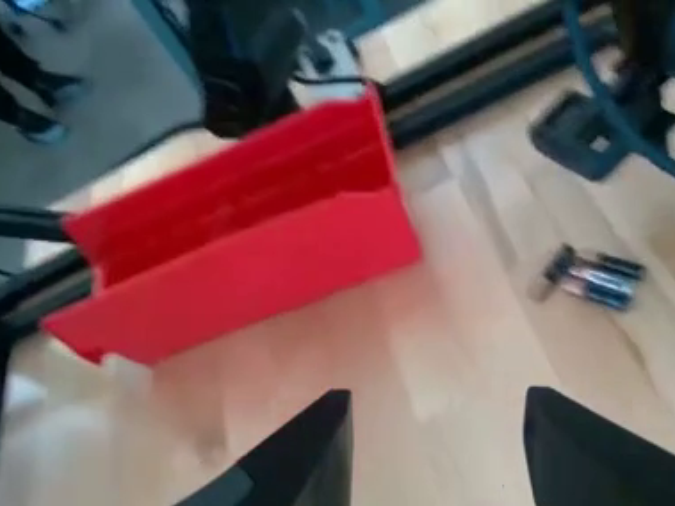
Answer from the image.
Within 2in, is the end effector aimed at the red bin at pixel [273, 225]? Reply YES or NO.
NO

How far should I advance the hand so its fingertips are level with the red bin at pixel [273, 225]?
0.276m

